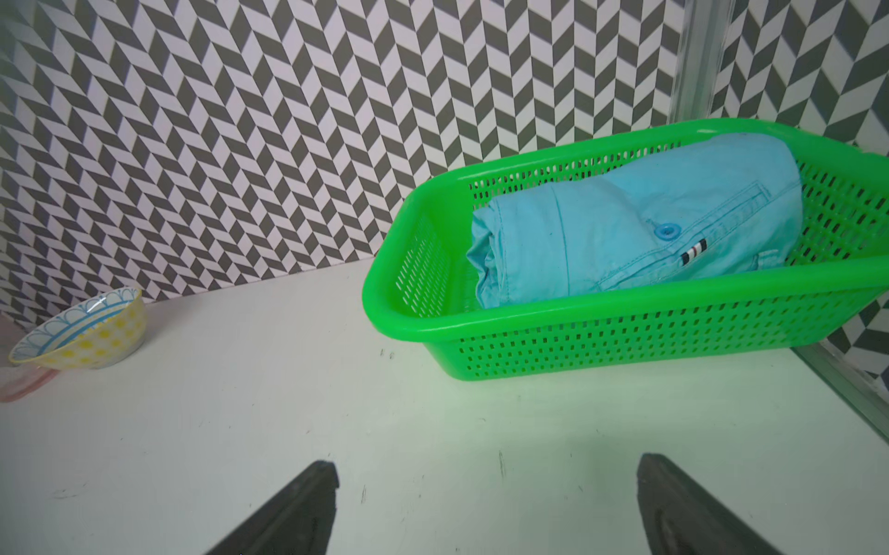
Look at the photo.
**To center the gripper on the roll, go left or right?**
right

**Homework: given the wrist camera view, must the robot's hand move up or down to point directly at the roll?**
up

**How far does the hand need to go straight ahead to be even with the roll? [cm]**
around 14.9 cm

